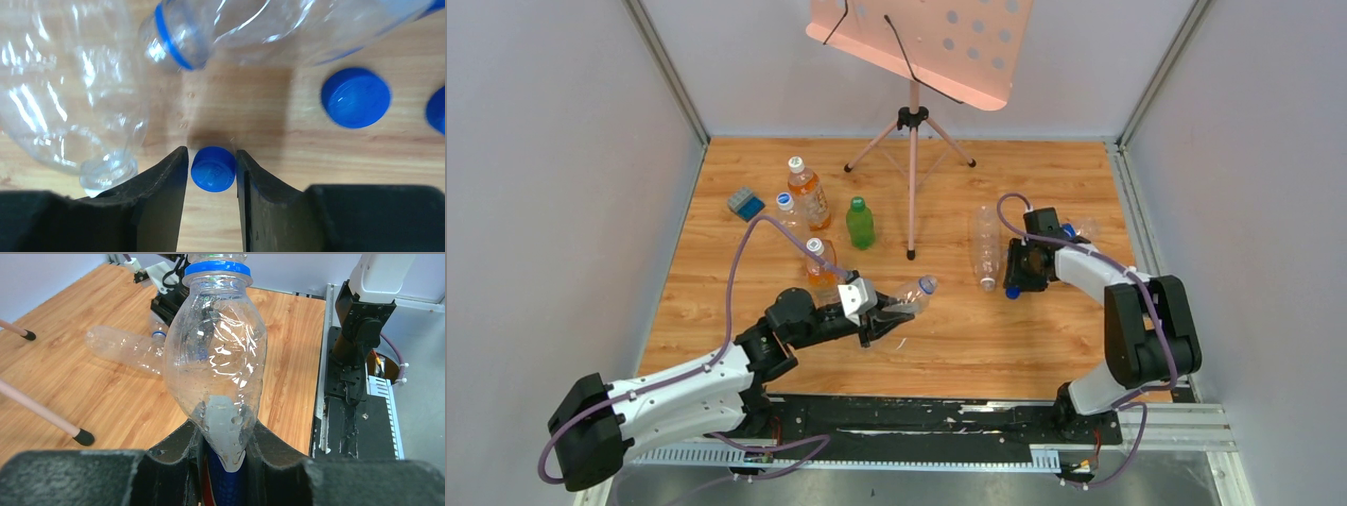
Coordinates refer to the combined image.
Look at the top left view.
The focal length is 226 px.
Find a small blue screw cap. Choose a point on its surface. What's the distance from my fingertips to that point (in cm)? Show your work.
Where the fingertips would meet: pixel (210, 151), depth ≈ 14.9 cm
Small blue screw cap: pixel (213, 168), depth ≈ 14.1 cm
Ahead = object depth - fingertip depth = 14.1 - 14.9 = -0.8 cm
Right of the fingertips ≈ 0.2 cm
Down from the fingertips ≈ 1.0 cm
Total distance = √(ahead² + right² + down²) = √((-0.8)² + 0.2² + 1.0²) = 1.3 cm
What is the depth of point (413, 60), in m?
0.109
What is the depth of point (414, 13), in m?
0.100
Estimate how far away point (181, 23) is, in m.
0.083
